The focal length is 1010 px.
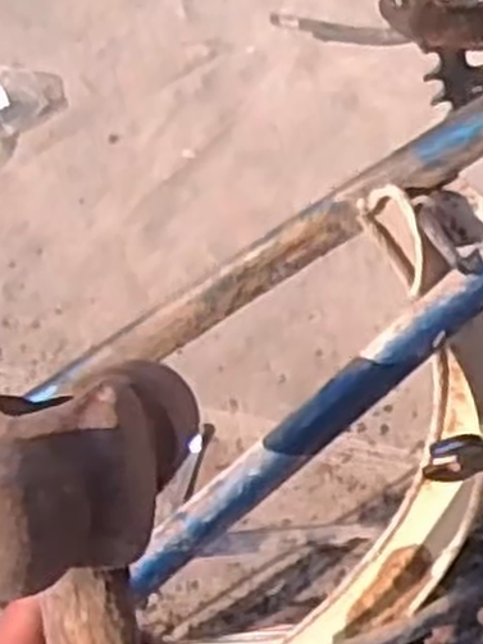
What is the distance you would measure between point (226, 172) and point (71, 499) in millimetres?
979

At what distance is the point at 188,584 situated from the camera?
88.3cm

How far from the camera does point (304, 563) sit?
2.923 ft

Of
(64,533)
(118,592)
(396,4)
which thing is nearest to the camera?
(64,533)

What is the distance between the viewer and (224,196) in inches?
44.73

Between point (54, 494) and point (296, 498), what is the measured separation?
738 mm

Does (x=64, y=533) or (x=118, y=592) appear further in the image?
(x=118, y=592)

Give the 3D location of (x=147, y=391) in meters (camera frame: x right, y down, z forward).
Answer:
(-0.026, 0.019, 0.279)

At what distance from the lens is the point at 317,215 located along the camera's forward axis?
392mm

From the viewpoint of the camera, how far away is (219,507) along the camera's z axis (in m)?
0.369

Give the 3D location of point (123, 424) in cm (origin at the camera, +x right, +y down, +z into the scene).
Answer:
(-2.7, 2.4, 23.2)

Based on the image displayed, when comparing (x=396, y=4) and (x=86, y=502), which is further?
(x=396, y=4)

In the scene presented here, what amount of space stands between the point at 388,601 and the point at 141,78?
80.0cm

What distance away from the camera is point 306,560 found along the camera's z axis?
0.892m

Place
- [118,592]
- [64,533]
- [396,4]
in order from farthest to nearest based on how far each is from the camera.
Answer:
[396,4] > [118,592] > [64,533]

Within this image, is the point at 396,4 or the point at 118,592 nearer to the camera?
the point at 118,592

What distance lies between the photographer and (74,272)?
1.098 m

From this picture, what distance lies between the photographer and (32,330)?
3.464ft

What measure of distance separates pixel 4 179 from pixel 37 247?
0.336ft

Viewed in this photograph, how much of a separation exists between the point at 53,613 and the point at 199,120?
39.95 inches

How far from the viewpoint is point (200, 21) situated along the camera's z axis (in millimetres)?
1303

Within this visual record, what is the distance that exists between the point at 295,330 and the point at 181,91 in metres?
0.366

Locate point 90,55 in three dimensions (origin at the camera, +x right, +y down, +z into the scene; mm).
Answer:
(-184, -325, 1279)
